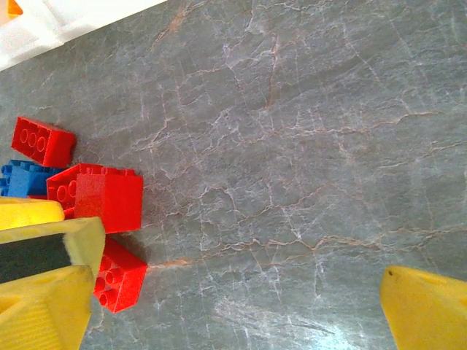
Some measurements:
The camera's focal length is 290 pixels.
Q: Is the tool center point of the end effector to the right of the red lego at pixel (109, 195)?
A: Yes.
Q: Is the red block at pixel (122, 273) right or left of the gripper's fingertips from this viewpoint?
A: left
Q: Quick one: in the image, is the red lego at pixel (109, 195) down or up from the red block at pixel (122, 273)?
A: up
